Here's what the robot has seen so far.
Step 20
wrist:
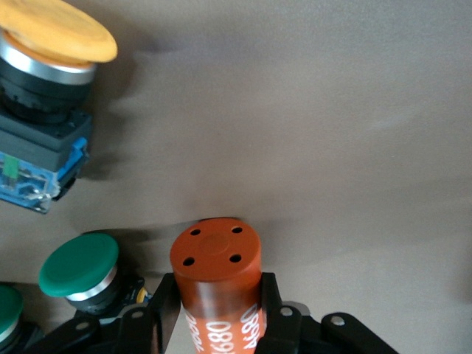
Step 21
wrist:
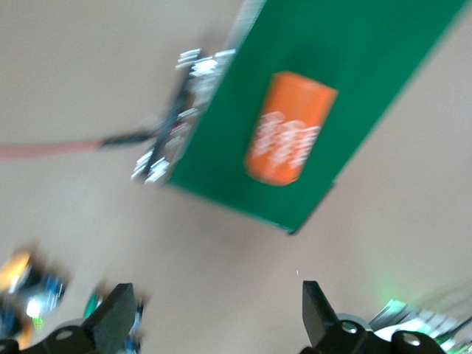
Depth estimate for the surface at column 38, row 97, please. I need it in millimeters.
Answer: 284 mm
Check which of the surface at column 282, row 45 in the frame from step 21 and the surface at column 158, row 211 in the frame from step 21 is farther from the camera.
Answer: The surface at column 158, row 211 in the frame from step 21
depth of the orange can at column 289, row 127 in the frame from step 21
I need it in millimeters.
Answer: 220 mm
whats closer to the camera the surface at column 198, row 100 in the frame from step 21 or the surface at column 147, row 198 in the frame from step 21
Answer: The surface at column 198, row 100 in the frame from step 21
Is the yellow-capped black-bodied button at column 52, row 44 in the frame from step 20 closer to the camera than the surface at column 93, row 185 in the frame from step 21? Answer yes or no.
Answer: Yes
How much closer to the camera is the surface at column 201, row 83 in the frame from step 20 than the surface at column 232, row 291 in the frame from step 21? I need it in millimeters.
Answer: 330 mm
